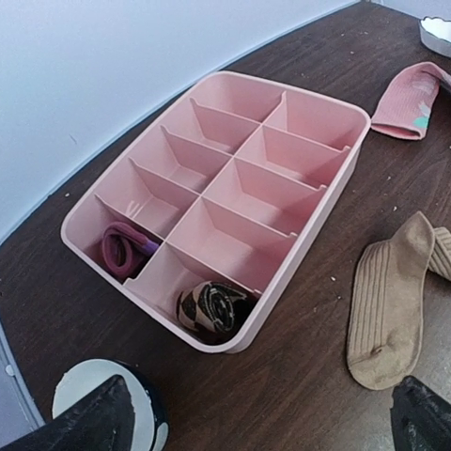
### Is a rightward sweep from the image centre the one that risks meeting the white round dish at [80, 383]?
No.

### Putting the dark patterned roll at [213, 308] and the magenta roll at [122, 249] in a lunchbox without changing their sideways order in the image, on which side does the dark patterned roll at [213, 308] end up: left or right?
Right.

### If a scanner read the photo column by column starting from the right, which would it reach first: the magenta roll at [122, 249] or the dark patterned roll at [213, 308]?
The dark patterned roll.

